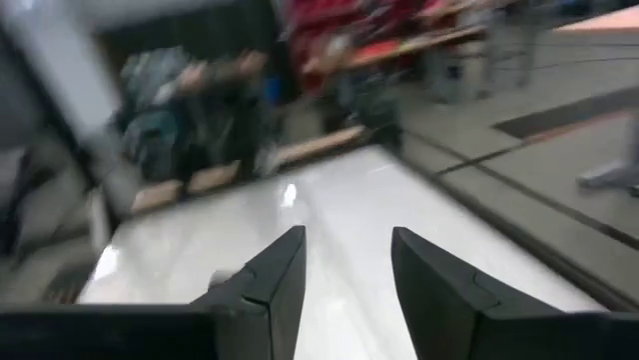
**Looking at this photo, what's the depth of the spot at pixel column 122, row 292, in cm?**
59.7 cm

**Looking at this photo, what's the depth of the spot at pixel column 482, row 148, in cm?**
254.5 cm

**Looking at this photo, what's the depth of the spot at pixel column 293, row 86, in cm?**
381.0 cm

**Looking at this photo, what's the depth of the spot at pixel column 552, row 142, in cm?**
244.3 cm

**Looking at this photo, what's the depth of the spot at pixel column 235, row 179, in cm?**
90.3 cm

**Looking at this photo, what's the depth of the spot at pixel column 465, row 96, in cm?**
371.4 cm

